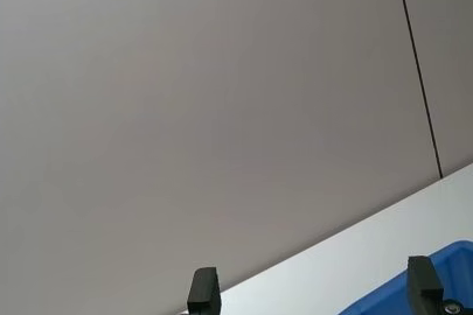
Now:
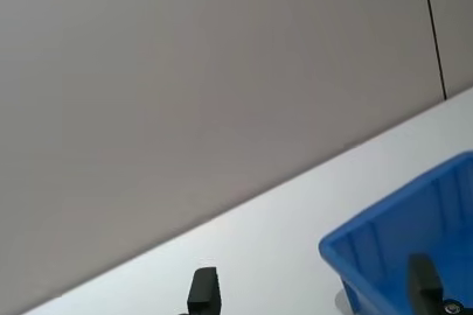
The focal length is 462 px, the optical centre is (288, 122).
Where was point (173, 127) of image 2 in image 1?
[168, 207]
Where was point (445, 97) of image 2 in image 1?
[441, 175]
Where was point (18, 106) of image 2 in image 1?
[14, 187]
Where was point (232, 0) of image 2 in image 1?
[230, 84]
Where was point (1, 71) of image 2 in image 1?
[1, 153]
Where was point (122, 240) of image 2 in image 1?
out of view
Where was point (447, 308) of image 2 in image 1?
on the gripper
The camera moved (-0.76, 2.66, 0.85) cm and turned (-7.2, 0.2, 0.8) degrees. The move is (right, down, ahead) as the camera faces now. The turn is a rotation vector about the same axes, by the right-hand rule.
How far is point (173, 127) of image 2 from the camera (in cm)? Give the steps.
Match in image 1: (168, 207)
Lens distortion: small
With the camera's turn undone = (168, 207) rotated by (7.2, -0.2, -0.8) degrees = (169, 150)
Shift in y = 150 - 127 = 23 px
Pixels from centre = 150 - 122 = 28 px
Depth = (focal length * move down - pixels from centre * move ahead) / shift = (462 * 2.66 - 28 * 0.85) / 23 = (1228.92 - 23.8) / 23 = 1205.12 / 23 = 52.4 cm
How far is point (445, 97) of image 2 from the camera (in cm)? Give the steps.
Match in image 1: (441, 175)
Lens distortion: small
With the camera's turn undone = (441, 175) rotated by (7.2, -0.2, -0.8) degrees = (439, 115)
Shift in y = 115 - 97 = 18 px
Pixels from centre = 115 - 122 = -7 px
Depth = (focal length * move down - pixels from centre * move ahead) / shift = (462 * 2.66 - (-7) * 0.85) / 18 = (1228.92 - (-5.95)) / 18 = 1234.87 / 18 = 68.6 cm
